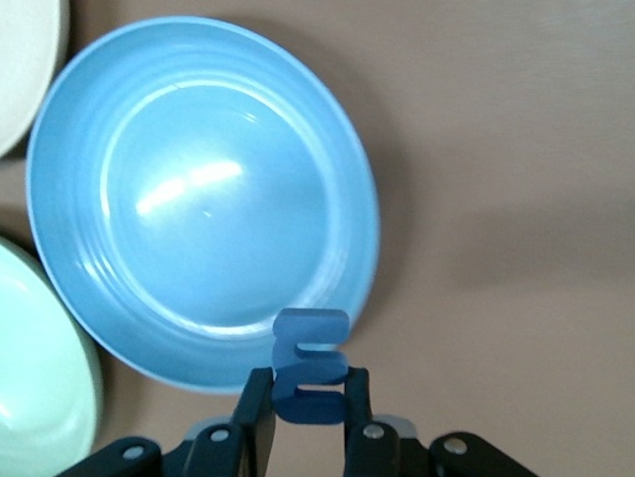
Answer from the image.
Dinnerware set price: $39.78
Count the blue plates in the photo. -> One
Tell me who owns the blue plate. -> Can't tell from the photo
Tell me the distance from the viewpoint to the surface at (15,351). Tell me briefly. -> The scene depth at the surface at (15,351) is 347mm.
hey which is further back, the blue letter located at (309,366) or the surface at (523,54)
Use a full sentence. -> Out of the blue letter located at (309,366) and the surface at (523,54), the one further from the camera is the surface at (523,54).
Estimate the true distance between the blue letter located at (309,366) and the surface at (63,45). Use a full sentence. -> From the blue letter located at (309,366) to the surface at (63,45) it is 231mm.
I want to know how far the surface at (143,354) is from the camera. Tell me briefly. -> The depth of the surface at (143,354) is 290mm.
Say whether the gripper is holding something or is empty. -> Holding something
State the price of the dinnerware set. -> $39.78
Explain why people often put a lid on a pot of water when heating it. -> A lid traps heat and steam, so the water boils sooner.
